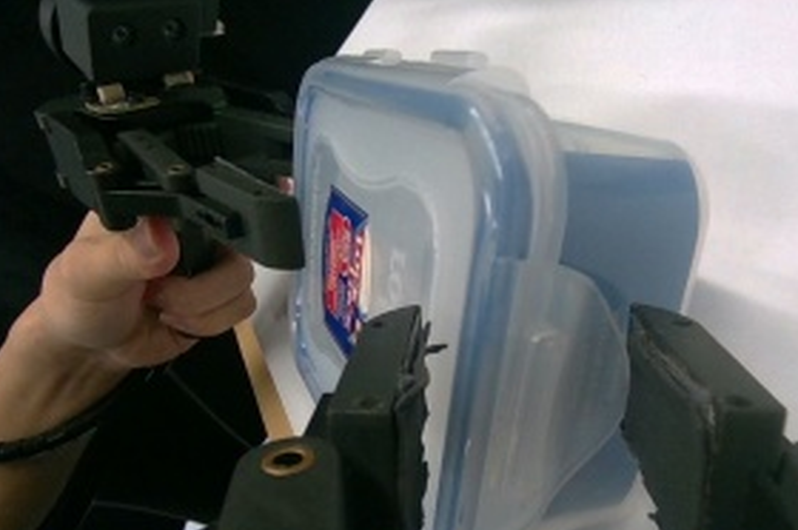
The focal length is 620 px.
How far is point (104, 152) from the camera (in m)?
0.198
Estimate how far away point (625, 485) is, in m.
0.129
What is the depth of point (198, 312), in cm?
27.4
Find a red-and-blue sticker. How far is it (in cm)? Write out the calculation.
Position in the image: (343, 266)
Edge pixels: (344, 195), (344, 351)
Size in the image = 351 - 195 = 156 px
True size ~ 4.3 cm
Depth = focal length * true size / size in the image = 620 * 4.3 / 156 = 17.1 cm
